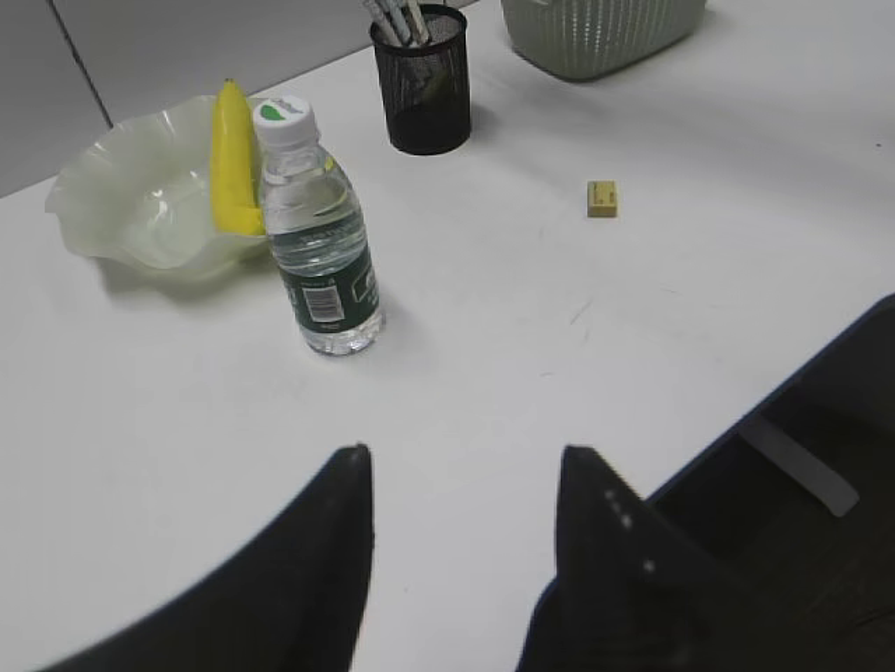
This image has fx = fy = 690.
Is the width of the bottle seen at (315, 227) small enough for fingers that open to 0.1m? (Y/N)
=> Y.
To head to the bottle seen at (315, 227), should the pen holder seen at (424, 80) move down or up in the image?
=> Down.
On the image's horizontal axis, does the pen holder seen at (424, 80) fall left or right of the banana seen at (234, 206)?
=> Right.
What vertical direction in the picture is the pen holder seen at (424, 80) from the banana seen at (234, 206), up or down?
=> Up.
